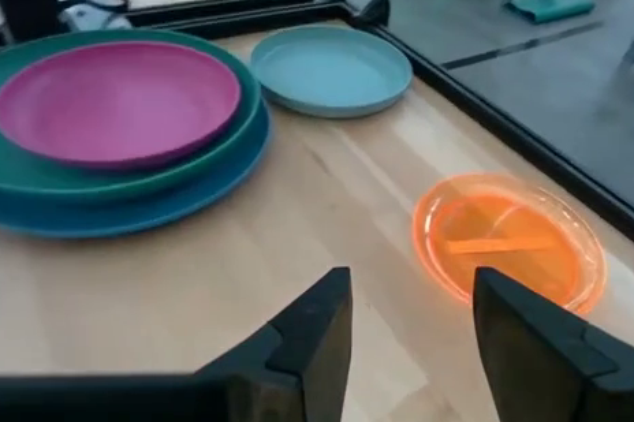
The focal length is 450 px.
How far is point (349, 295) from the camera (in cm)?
9.2
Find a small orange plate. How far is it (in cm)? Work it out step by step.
Location: (489, 221)
Edge pixels: (413, 230), (602, 250)
Size in pixels = sqrt((602 - 413)^2 + (250 - 230)^2) = 190 px
True size ≈ 16.2 cm
Distance from the camera = focal length * true size / size in pixels = 450 * 16.2 / 190 = 38.4 cm
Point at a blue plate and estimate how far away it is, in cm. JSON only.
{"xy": [332, 71], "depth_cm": 52.0}
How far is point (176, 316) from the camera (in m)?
0.29
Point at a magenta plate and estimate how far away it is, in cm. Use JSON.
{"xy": [116, 105], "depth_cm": 38.9}
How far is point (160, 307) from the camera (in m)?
0.29
